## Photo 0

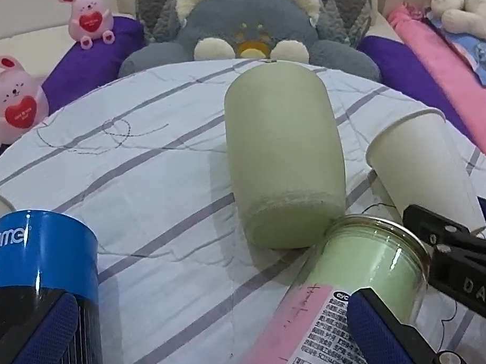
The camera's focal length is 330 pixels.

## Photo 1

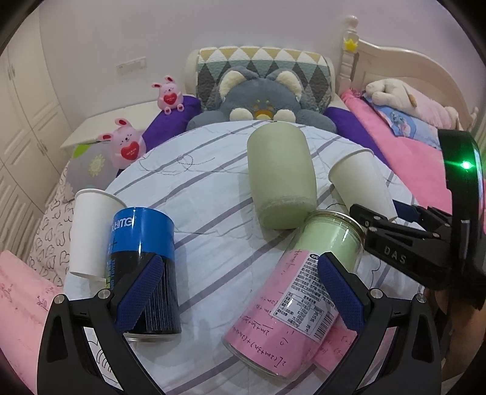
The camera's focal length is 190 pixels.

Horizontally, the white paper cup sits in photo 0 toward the right.
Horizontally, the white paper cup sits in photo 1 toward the right.
